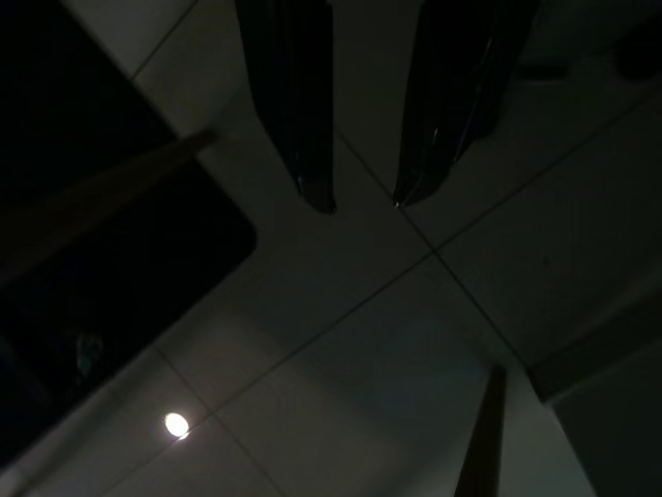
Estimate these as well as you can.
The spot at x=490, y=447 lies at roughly five hundred sixty-four millimetres from the camera.
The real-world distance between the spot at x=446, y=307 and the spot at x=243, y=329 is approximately four hundred twenty-three millimetres.
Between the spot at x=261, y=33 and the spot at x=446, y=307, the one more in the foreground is the spot at x=261, y=33.
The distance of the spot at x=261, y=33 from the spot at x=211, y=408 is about one thousand three millimetres.
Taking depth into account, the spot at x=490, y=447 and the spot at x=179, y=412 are seven hundred twenty millimetres apart.
